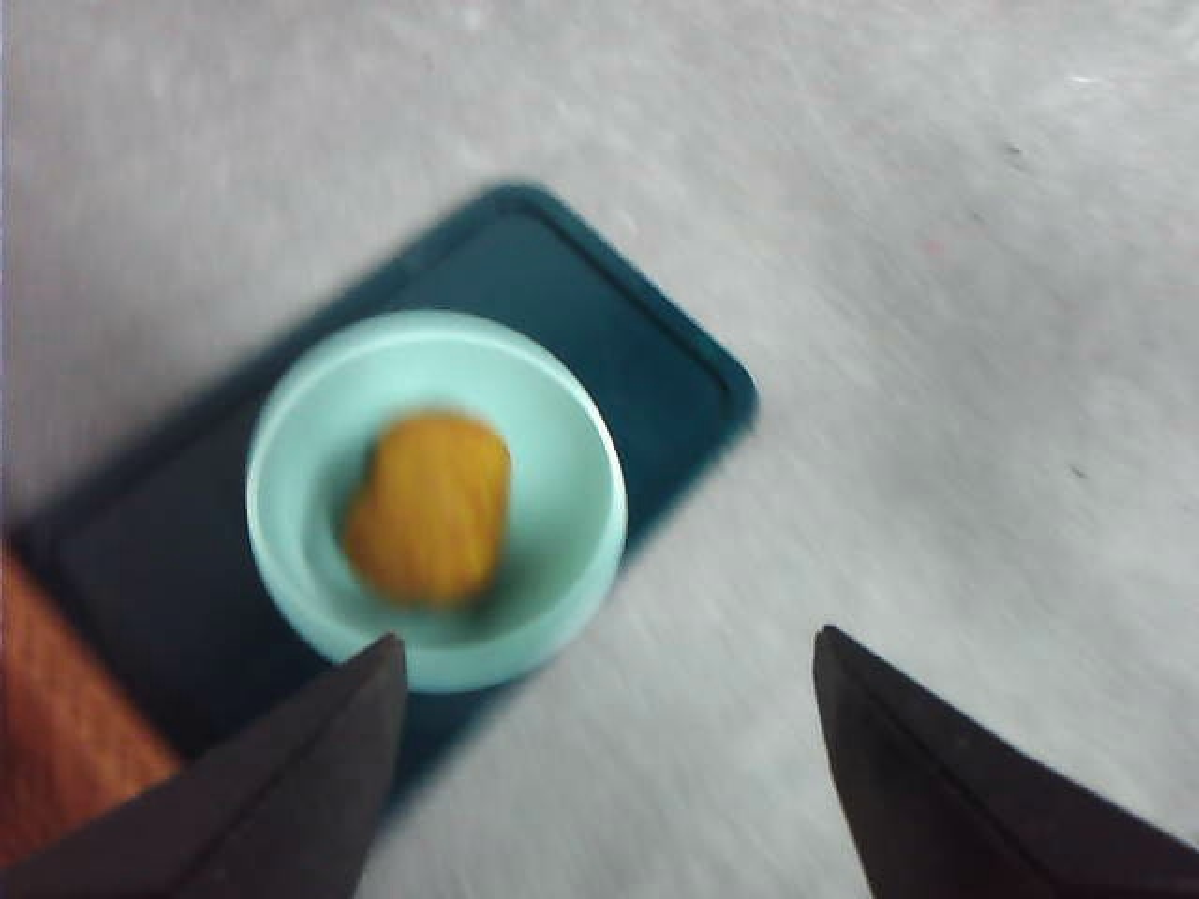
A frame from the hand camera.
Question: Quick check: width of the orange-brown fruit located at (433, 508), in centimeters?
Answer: Approximately 5.5cm.

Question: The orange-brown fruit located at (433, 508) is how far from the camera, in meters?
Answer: The orange-brown fruit located at (433, 508) sits about 0.296m away.

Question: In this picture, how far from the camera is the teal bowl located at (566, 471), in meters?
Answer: Somewhere near 0.317m.

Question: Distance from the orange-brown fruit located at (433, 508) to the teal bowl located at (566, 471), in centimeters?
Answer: Roughly 5.1cm in a straight line.

